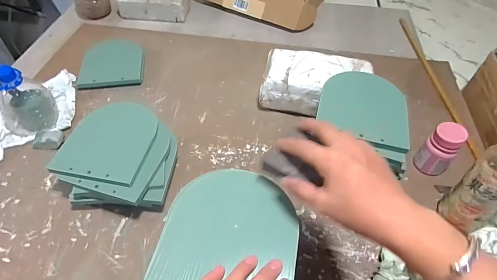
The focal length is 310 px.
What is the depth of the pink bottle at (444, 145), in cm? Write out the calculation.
Endpoints: (458, 123), (422, 173)
Physical size ≈ 11.8 cm
Apparent size = sqrt((458 - 422)^2 + (173 - 123)^2) = 62 px
Depth = focal length * physical size / apparent size = 310 * 11.8 / 62 = 59.0 cm
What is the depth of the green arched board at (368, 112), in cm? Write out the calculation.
Endpoints: (321, 91), (409, 130)
Physical size ≈ 16.7 cm
Apparent size = sqrt((409 - 321)^2 + (130 - 91)^2) = 96 px
Depth = focal length * physical size / apparent size = 310 * 16.7 / 96 = 53.9 cm
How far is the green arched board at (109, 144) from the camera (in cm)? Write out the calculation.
Endpoints: (46, 168), (158, 120)
Physical size ≈ 21.4 cm
Apparent size = sqrt((158 - 46)^2 + (168 - 120)^2) = 122 px
Depth = focal length * physical size / apparent size = 310 * 21.4 / 122 = 54.4 cm
